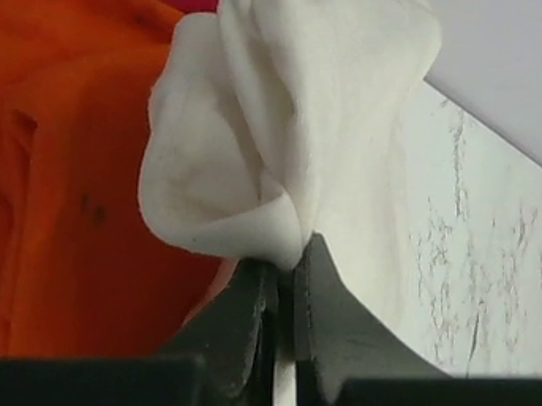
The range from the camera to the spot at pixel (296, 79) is 124 millimeters.
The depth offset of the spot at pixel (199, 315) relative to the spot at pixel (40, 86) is -66 millimeters.
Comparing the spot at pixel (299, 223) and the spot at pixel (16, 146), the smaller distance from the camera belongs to the spot at pixel (299, 223).
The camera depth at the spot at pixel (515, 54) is 466 millimeters.
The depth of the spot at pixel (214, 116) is 129 millimeters.
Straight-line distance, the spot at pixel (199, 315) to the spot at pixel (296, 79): 55 millimeters.
